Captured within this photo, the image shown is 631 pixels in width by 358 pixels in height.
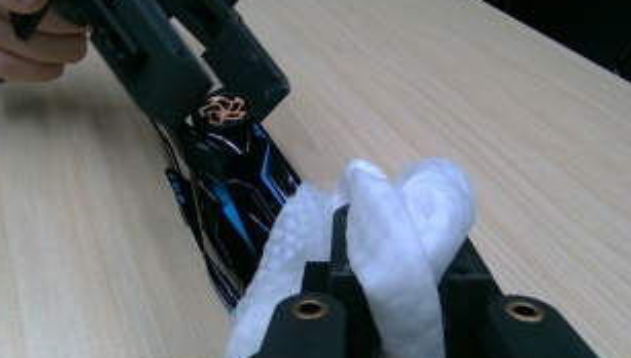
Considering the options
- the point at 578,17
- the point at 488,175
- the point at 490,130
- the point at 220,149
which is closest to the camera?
the point at 220,149

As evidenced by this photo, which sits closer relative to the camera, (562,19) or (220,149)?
(220,149)

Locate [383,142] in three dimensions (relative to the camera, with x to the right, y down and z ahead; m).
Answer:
(0.042, -0.022, 0.277)

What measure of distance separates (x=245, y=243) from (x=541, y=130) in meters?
0.254

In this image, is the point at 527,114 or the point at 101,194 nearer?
the point at 101,194

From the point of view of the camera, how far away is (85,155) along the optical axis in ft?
0.771

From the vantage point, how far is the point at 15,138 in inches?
9.34

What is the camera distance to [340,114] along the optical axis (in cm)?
29.7

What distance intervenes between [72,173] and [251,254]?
0.397 ft

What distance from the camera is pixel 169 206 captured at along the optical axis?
0.704 ft

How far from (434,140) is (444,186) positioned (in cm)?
20.9

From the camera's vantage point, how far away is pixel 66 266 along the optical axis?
0.598 feet

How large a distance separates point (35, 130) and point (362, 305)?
0.770ft

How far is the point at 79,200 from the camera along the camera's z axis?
211 mm

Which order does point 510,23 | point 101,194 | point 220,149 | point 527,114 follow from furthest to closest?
1. point 510,23
2. point 527,114
3. point 101,194
4. point 220,149

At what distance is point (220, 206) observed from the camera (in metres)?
0.157

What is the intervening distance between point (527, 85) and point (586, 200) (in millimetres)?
145

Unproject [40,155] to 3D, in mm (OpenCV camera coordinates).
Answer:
(-136, -11, 231)

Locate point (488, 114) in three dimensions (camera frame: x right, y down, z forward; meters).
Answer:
(0.127, -0.047, 0.324)

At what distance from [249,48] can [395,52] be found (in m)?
0.221

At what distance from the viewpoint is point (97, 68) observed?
0.983ft

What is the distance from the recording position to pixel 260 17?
0.400 meters

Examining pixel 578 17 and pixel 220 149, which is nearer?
pixel 220 149
